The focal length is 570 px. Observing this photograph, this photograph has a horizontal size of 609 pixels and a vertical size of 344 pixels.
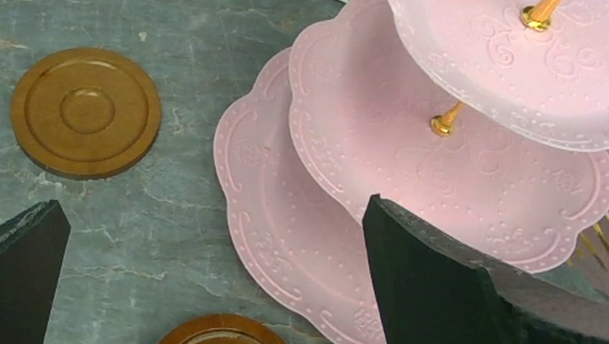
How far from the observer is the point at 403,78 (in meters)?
0.37

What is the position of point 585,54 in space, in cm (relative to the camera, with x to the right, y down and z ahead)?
(12.8, -5.5, 28.2)

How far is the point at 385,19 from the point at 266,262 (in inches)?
7.11

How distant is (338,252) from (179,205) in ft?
0.39

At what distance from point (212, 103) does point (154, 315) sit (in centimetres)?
17.2

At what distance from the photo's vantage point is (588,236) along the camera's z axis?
19.85 inches

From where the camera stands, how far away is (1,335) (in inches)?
3.83

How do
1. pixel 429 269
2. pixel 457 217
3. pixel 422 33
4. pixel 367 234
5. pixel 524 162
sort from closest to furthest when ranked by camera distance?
pixel 429 269 < pixel 367 234 < pixel 422 33 < pixel 457 217 < pixel 524 162

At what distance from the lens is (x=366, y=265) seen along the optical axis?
42.7 centimetres

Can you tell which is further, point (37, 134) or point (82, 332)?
point (37, 134)

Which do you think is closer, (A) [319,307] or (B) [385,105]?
(B) [385,105]

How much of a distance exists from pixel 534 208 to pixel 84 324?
0.28 meters

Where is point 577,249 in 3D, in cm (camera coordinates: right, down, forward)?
(21.4, 6.1, 49.3)

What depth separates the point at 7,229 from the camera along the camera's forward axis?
11.0cm

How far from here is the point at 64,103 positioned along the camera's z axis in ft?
1.33

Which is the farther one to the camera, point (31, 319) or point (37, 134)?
point (37, 134)

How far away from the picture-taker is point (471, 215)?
351 millimetres

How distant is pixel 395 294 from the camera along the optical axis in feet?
0.43

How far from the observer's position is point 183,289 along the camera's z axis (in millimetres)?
382

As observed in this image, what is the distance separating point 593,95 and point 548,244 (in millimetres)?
102

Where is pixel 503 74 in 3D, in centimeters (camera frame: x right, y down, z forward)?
(8.6, -4.3, 26.4)

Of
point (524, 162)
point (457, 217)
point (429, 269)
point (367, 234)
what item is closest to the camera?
point (429, 269)

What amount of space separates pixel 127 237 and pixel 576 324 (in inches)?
13.58
